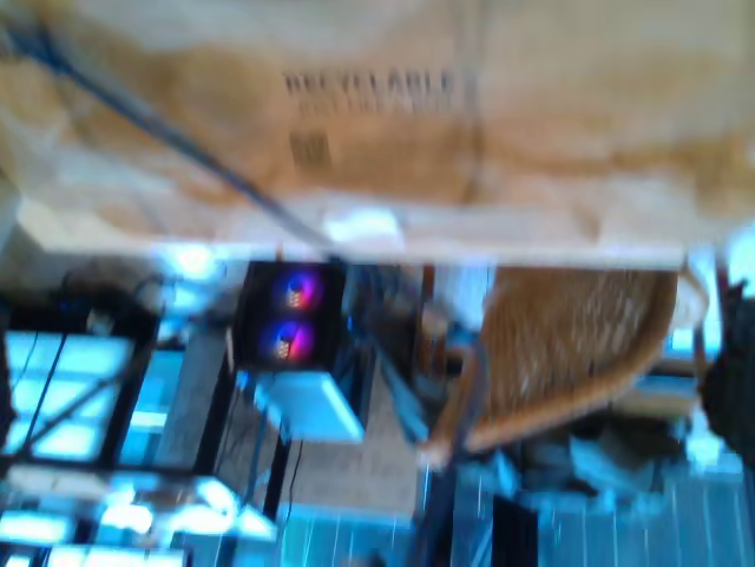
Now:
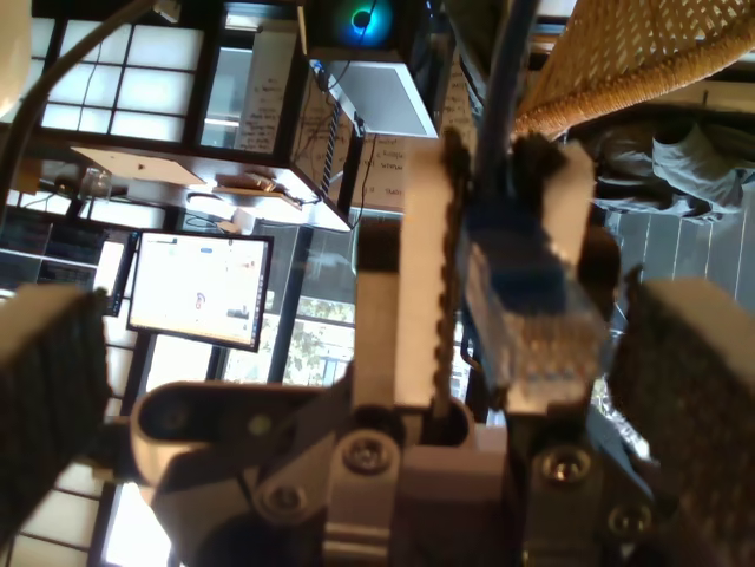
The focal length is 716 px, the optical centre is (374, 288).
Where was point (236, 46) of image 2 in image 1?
[168, 352]
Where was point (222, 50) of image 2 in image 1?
[152, 358]
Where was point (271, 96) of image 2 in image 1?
[198, 402]
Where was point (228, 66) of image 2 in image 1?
[157, 373]
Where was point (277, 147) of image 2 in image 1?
[201, 459]
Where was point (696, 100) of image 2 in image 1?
[603, 401]
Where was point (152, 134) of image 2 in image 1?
[72, 442]
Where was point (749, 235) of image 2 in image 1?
[680, 519]
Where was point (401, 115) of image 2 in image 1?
[327, 419]
